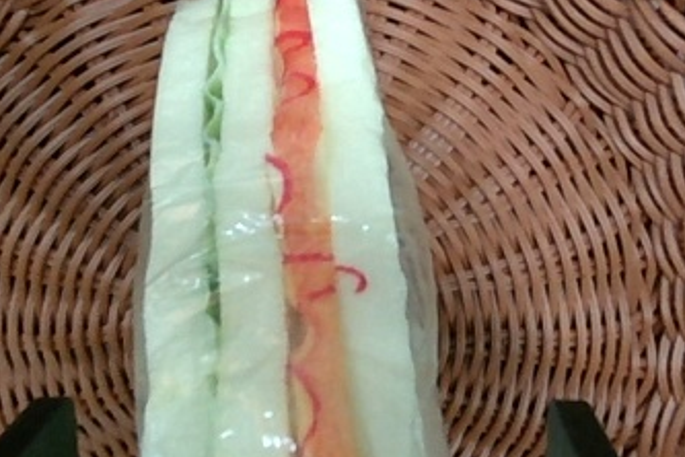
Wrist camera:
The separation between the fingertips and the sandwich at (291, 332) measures 3.7 cm.
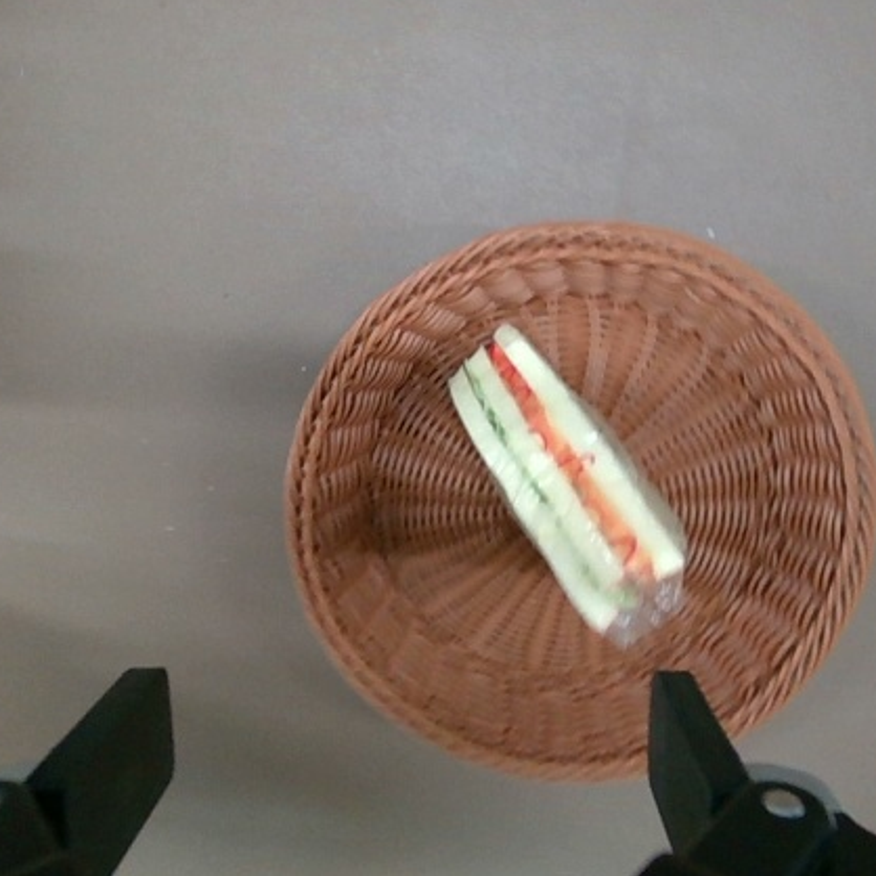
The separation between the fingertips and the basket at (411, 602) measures 30.0 cm.
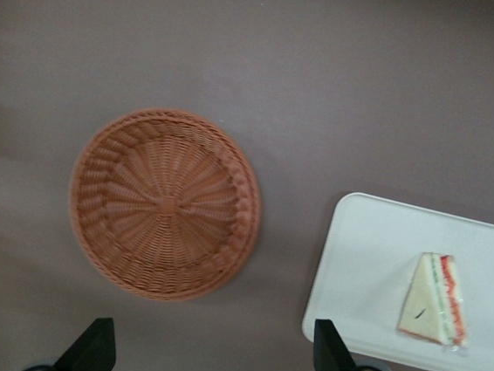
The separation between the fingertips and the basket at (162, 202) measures 41.1 cm.
